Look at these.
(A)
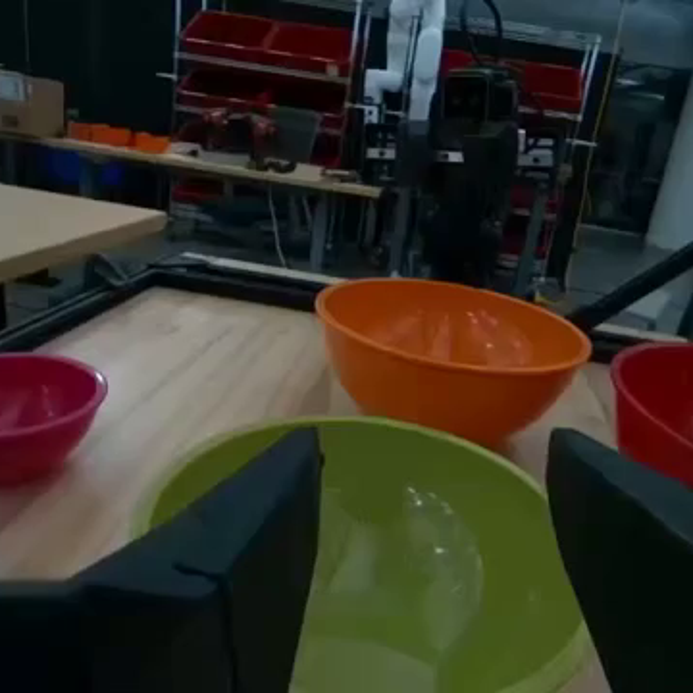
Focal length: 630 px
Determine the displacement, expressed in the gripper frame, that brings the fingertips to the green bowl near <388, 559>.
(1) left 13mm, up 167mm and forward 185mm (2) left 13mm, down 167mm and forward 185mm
2
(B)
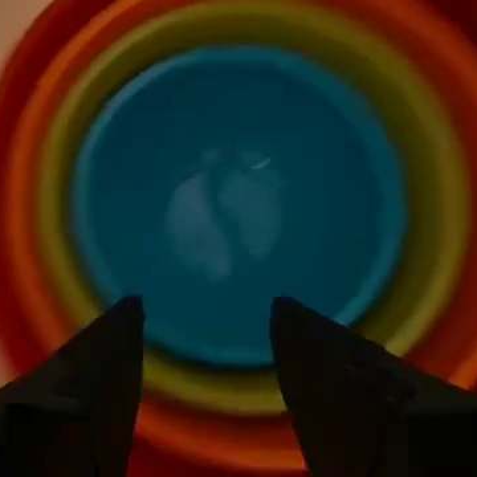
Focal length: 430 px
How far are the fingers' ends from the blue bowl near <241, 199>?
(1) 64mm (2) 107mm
2
